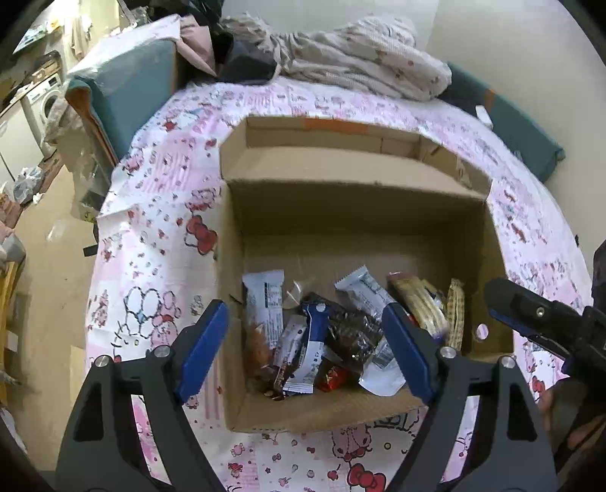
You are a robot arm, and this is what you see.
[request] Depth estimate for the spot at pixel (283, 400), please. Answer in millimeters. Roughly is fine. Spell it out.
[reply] One hundred seventy-two millimetres
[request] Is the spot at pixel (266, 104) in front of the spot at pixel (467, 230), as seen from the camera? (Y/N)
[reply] N
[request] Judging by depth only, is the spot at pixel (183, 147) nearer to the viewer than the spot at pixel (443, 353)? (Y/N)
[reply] N
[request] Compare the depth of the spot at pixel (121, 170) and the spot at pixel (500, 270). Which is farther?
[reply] The spot at pixel (121, 170)
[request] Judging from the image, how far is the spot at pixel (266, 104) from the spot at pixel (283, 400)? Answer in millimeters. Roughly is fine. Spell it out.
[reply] Six hundred twenty-seven millimetres
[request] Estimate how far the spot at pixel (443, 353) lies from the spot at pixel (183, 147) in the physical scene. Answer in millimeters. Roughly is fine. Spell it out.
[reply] Four hundred seventy-three millimetres
